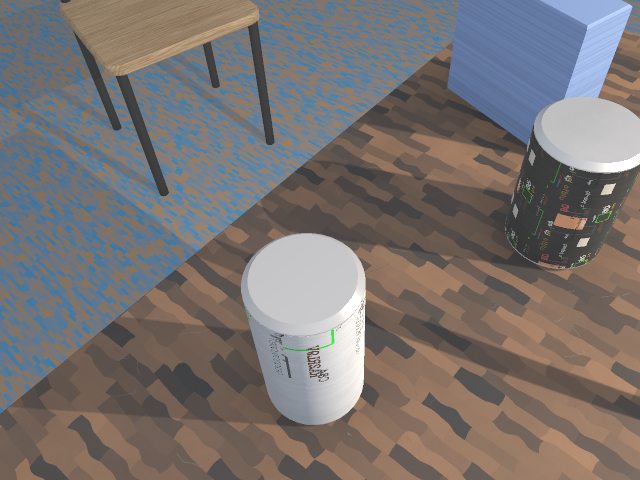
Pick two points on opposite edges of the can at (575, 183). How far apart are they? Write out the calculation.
True size ≈ 12.5 cm
Edges: (551, 267), (601, 99)
Size in pixels = √((601 - 551)² + (267 - 99)²) = 175 px
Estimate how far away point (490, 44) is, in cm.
51.8
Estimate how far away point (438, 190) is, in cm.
51.1
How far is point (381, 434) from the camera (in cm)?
38.0
